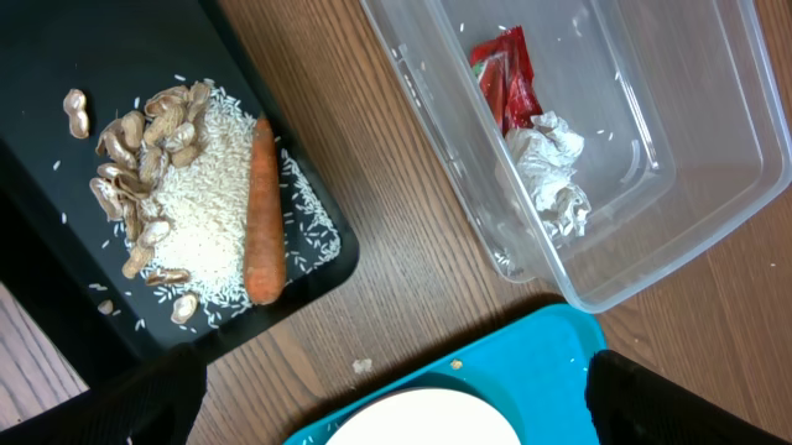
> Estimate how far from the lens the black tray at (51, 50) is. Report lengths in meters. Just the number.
0.248
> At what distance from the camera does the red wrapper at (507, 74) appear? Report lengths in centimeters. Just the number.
29.0
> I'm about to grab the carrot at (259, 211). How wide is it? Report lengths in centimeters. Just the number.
2.2
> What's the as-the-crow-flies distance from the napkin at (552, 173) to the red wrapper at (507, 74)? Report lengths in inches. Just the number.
3.3
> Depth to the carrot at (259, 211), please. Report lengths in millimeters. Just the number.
268
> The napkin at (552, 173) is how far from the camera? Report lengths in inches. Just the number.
10.2
